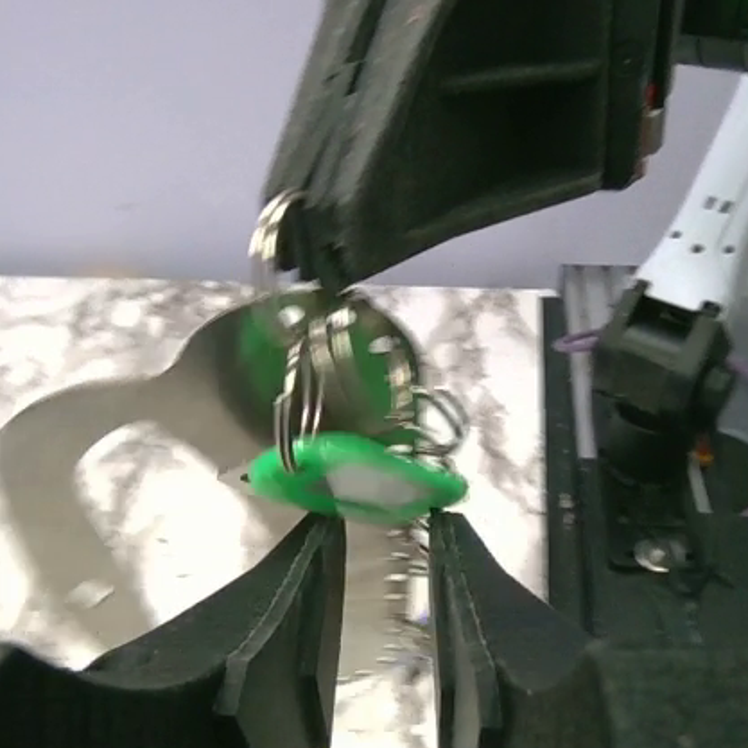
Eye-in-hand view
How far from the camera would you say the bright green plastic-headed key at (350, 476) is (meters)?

Approx. 0.127 m.

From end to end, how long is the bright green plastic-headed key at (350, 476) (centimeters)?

Approx. 4.0 cm.

